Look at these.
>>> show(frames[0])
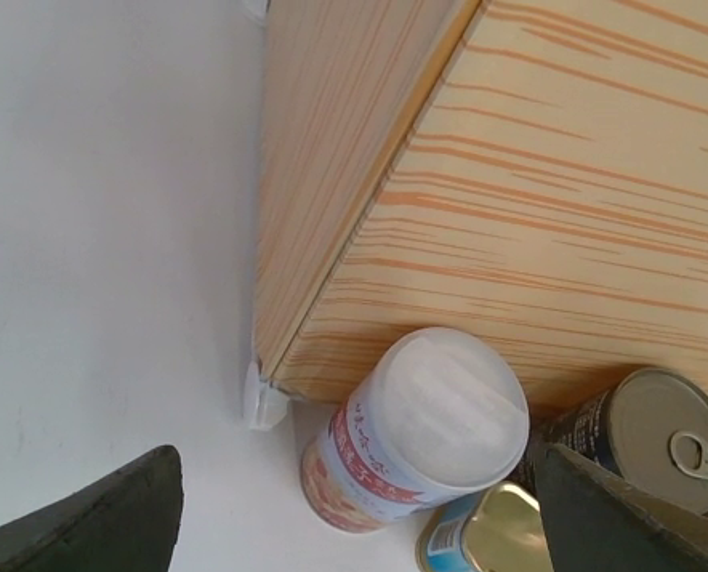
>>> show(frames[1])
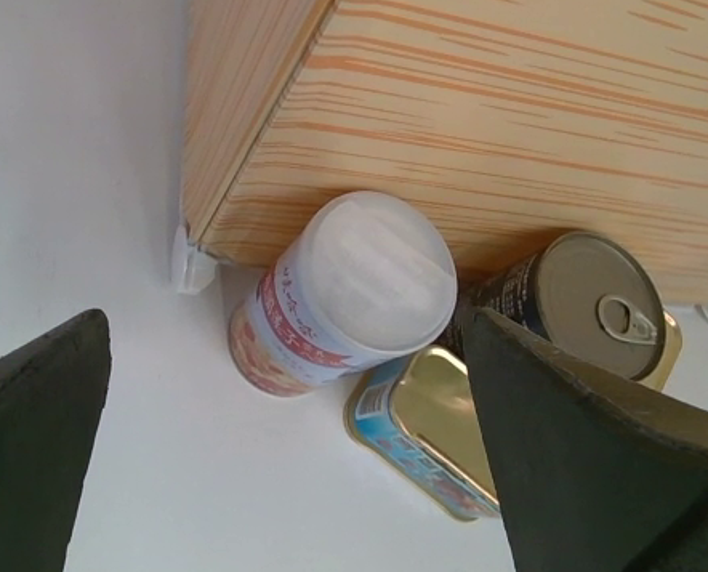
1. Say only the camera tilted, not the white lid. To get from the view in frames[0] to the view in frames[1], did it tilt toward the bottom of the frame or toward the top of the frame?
toward the bottom of the frame
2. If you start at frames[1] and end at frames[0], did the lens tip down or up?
up
